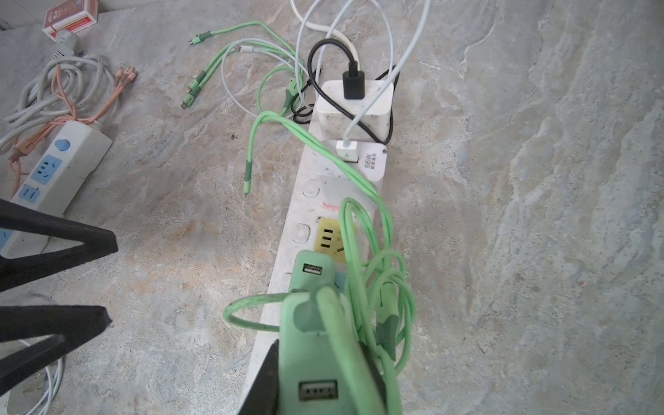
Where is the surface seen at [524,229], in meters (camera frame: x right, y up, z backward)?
(0.182, -0.005, -0.208)

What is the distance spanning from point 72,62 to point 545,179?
67.9 cm

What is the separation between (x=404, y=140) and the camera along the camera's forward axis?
0.831ft

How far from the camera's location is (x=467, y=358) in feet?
0.615

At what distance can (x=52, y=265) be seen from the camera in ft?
0.468

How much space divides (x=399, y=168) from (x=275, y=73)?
8.31 inches

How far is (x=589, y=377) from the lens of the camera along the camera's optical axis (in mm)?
171

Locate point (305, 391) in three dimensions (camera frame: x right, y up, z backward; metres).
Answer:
(-0.004, -0.048, -0.072)

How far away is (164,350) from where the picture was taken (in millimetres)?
232

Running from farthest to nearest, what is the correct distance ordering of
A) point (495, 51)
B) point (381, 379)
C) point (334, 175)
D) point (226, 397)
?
point (495, 51), point (226, 397), point (334, 175), point (381, 379)

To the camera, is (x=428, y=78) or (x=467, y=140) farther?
(x=428, y=78)

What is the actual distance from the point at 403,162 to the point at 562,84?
178 millimetres

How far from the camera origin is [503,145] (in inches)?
9.18

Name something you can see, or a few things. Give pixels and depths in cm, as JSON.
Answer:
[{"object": "smaller strip", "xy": [57, 172], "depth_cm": 29.1}, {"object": "red box", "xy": [70, 16], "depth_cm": 41.5}]

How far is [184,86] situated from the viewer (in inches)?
13.36

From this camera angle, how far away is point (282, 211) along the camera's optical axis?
254 mm

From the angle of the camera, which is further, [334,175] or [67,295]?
[67,295]

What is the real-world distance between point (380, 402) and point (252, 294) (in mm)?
191
